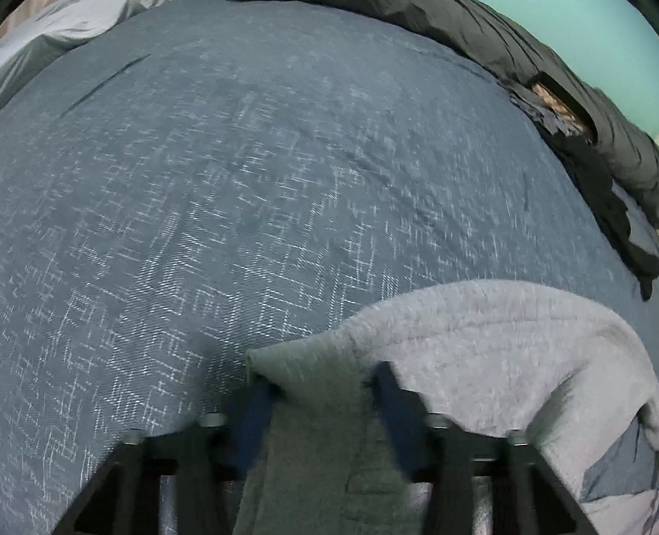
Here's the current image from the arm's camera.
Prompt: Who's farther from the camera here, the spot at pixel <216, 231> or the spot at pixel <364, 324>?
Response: The spot at pixel <216, 231>

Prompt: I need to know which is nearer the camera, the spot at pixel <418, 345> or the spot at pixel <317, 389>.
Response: The spot at pixel <317, 389>

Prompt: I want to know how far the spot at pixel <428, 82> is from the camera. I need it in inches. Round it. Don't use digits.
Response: Thirteen inches

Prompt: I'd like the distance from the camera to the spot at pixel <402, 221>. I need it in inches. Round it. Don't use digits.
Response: Seven inches

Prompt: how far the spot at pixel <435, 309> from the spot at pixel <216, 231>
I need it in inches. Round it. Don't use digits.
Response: Five inches

